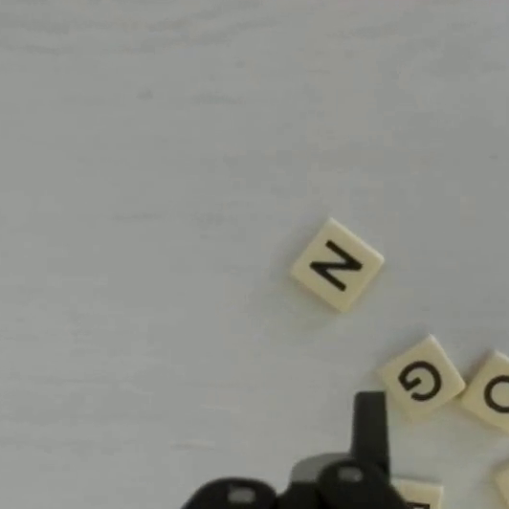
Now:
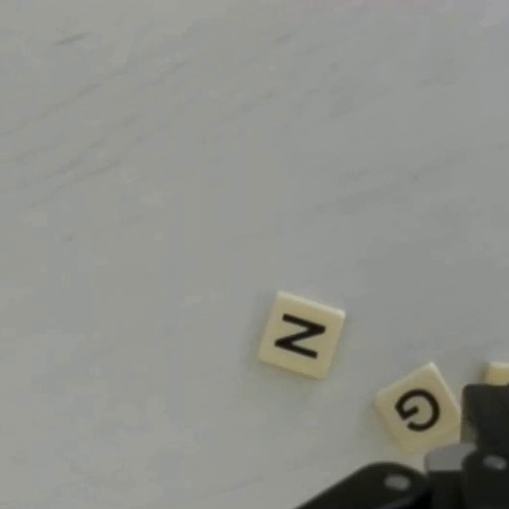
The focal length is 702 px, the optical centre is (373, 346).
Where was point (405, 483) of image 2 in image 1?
on the gripper
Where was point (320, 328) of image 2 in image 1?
[357, 265]
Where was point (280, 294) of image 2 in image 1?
[331, 220]
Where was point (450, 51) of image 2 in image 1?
out of view
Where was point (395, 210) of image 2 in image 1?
[463, 182]
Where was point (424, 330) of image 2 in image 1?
[449, 301]
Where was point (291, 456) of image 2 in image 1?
[286, 375]
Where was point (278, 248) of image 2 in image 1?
[344, 178]
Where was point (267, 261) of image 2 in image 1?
[329, 187]
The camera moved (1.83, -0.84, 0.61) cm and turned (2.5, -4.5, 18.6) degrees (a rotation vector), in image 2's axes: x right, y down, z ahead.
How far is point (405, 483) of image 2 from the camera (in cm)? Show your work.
In image 1: it moves with the camera, so can't triangulate
Estimated depth ≈ 11.9 cm
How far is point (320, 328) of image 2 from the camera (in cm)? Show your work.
In image 1: (357, 265)
Lens distortion: small
Corrected for the turn = (357, 265) rotated by (-2.5, 4.5, -18.6) degrees = (391, 296)
Shift in x = 391 - 320 = 71 px
Pixels from centre = 391 - 373 = 18 px
Depth = (focal length * move right - pixels from centre * move ahead) / shift = (702 * 1.83 - 18 * 0.61) / 71 = (1284.66 - 10.98) / 71 = 1273.68 / 71 = 17.9 cm
